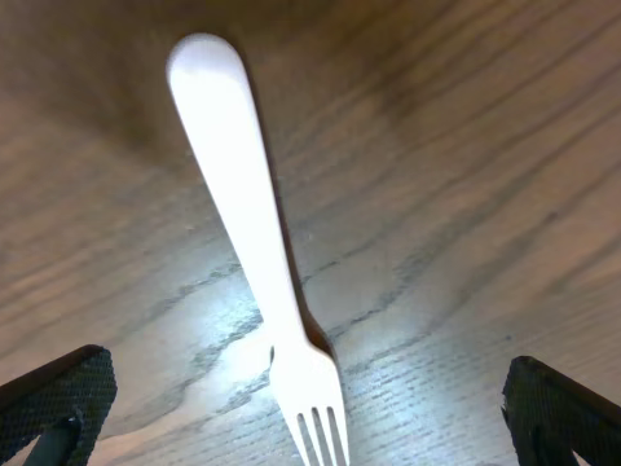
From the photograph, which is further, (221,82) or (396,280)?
(396,280)

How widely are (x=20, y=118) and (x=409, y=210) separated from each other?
0.415 ft

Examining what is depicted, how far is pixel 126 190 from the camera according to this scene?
13.6cm

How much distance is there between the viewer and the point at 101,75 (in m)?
0.123

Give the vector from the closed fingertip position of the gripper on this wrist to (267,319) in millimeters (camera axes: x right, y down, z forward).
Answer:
(-14, -4, 56)

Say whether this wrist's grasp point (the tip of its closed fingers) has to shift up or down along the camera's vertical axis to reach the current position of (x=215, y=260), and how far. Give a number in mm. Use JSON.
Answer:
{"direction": "up", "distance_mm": 25}

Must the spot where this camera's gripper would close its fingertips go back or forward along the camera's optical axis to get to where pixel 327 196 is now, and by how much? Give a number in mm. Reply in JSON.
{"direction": "forward", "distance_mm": 45}

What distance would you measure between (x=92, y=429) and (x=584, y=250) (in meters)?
0.162

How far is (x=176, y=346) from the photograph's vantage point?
15.8 centimetres

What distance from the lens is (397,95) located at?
0.129 meters

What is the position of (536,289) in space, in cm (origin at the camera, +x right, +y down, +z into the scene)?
(8.4, 2.1, 15.6)

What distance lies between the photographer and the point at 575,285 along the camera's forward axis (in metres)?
0.156

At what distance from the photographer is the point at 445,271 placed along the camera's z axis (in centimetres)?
15.2

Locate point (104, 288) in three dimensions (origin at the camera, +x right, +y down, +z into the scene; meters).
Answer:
(-0.073, 0.020, 0.148)

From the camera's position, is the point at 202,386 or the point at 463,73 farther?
the point at 202,386

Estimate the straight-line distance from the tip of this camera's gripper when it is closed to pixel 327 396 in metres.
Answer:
0.078

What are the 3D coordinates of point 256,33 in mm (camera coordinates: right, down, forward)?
(-16, -58, 121)

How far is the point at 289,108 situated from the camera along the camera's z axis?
0.423 ft

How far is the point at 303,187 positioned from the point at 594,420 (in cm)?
9.6

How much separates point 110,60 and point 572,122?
14.4 centimetres

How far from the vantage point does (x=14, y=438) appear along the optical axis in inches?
2.58

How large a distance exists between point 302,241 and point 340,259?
1.5 centimetres

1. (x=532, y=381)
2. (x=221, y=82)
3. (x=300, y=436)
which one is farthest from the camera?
(x=300, y=436)

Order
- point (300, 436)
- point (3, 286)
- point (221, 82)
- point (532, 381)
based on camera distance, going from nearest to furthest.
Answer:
point (532, 381)
point (221, 82)
point (3, 286)
point (300, 436)

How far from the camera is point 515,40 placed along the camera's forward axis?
0.125m

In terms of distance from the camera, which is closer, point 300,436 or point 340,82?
point 340,82
